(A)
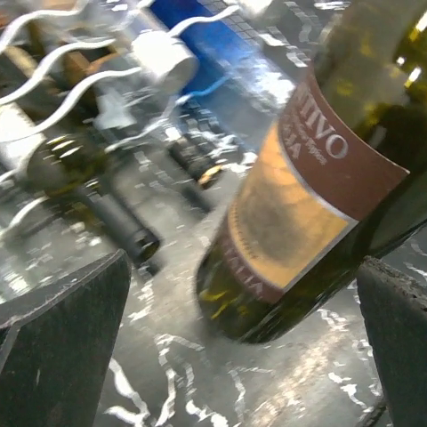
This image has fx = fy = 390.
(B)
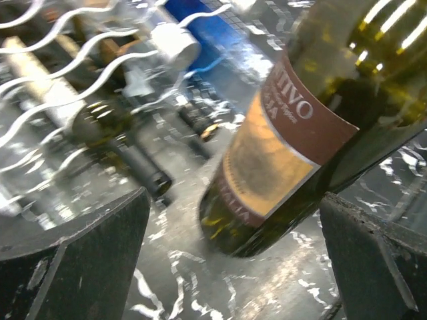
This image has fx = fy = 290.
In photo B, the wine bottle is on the right.
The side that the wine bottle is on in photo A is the right.
